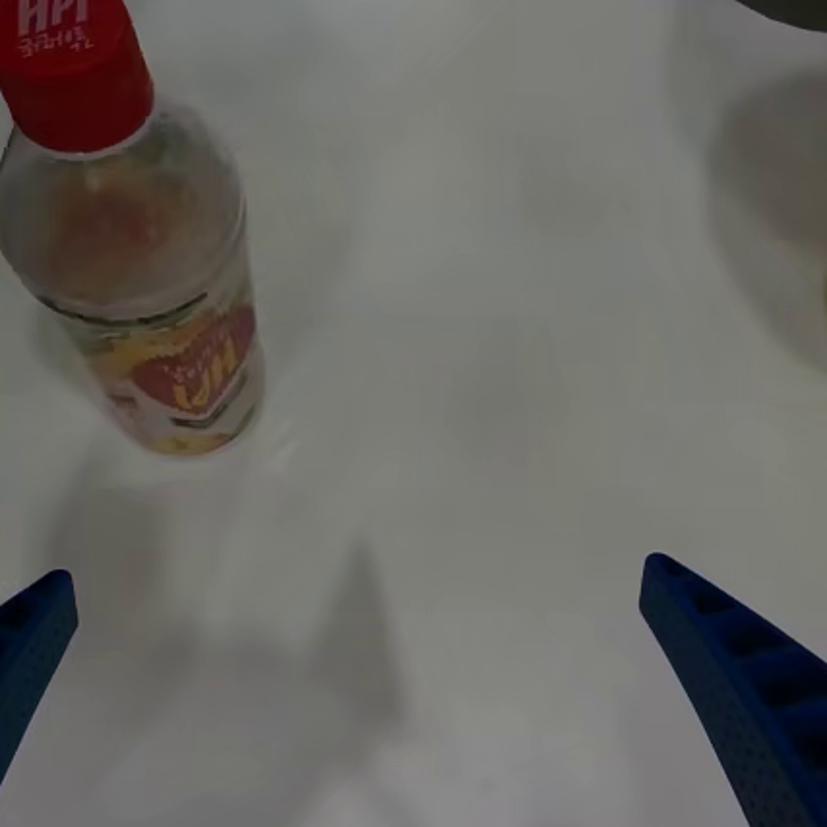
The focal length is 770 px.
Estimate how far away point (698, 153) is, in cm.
41.8
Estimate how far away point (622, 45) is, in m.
0.444
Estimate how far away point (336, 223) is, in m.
0.378
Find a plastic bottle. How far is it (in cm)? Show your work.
Pixel: (138, 233)
Edge pixels: (21, 278), (216, 148)
Apparent size = √((216 - 21)² + (278 - 148)²) = 234 px
True size ≈ 6.0 cm
Distance = focal length × true size / apparent size = 770 × 6.0 / 234 = 19.7 cm
